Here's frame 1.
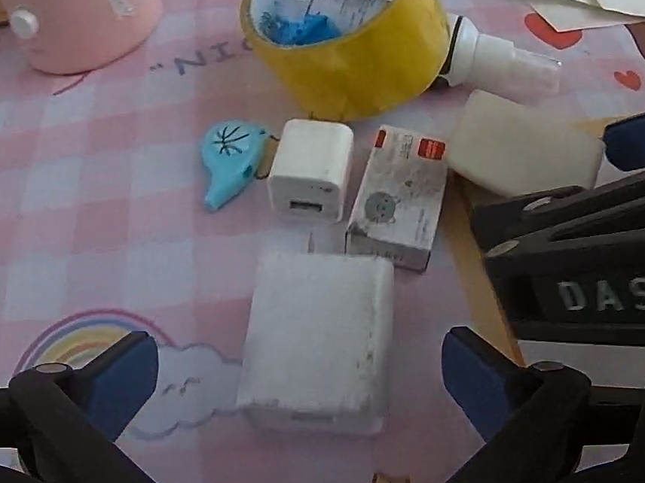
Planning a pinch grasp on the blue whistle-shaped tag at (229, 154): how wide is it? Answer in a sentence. The width of the blue whistle-shaped tag at (229, 154) is 2.3 centimetres.
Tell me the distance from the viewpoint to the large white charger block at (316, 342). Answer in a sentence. Measured from the camera, the large white charger block at (316, 342) is 15.9 centimetres away.
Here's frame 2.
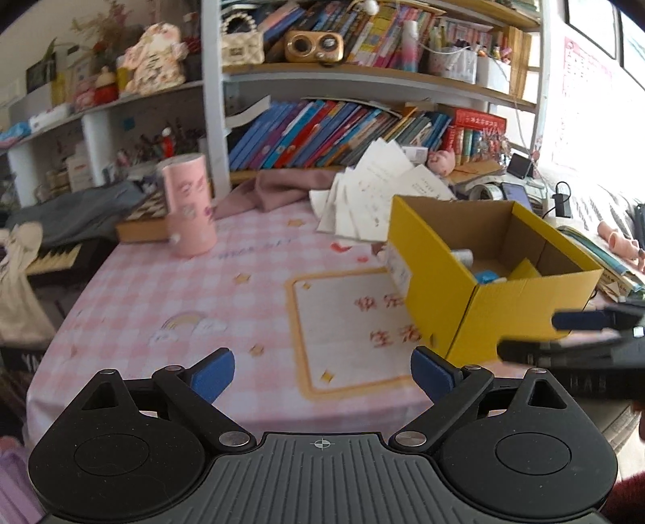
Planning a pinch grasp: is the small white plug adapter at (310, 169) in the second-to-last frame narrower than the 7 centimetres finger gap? Yes.
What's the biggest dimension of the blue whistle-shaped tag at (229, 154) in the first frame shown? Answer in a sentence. From one end to the other, the blue whistle-shaped tag at (229, 154) in the first frame shown is roughly 4.0 centimetres.
